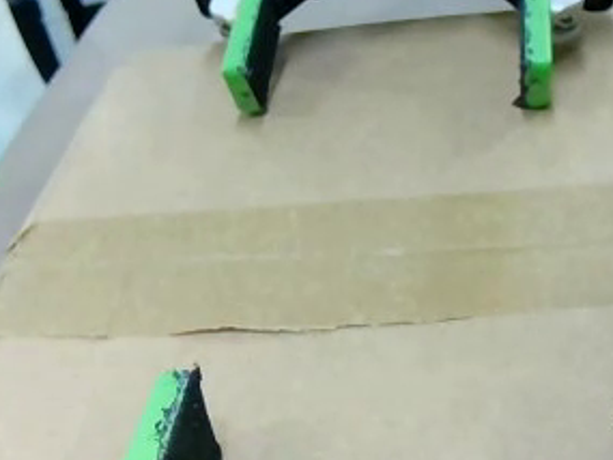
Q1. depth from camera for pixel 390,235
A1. Depth: 19.5 cm.

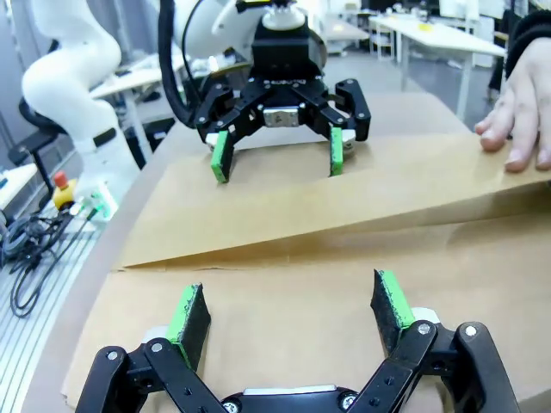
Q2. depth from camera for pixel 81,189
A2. Depth: 60.9 cm.

